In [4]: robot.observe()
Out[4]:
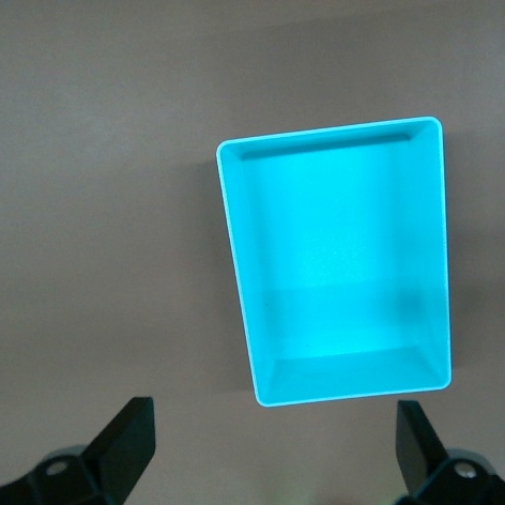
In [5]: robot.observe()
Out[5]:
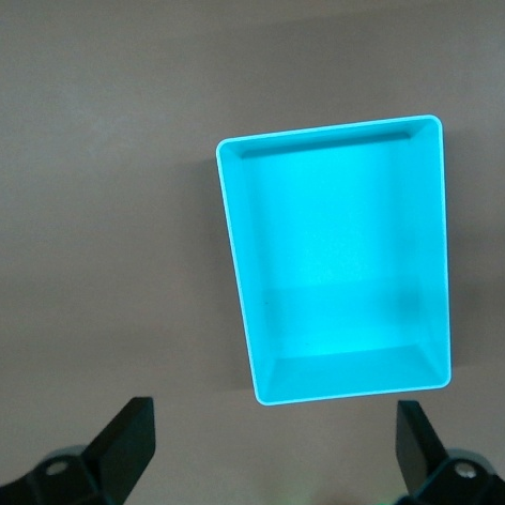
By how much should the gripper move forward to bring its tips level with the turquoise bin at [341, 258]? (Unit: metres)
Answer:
Along the gripper's pointing direction, the turquoise bin at [341, 258] lies ahead of the fingertips by 0.399m.
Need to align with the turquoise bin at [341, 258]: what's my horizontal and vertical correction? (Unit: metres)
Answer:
Getting the TCP in line with the turquoise bin at [341, 258] takes 0.062m right and 0.014m up.
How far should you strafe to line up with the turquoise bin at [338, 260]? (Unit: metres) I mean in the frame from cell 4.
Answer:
The lateral offset of the turquoise bin at [338, 260] from the gripper fingertips is 0.058m right.
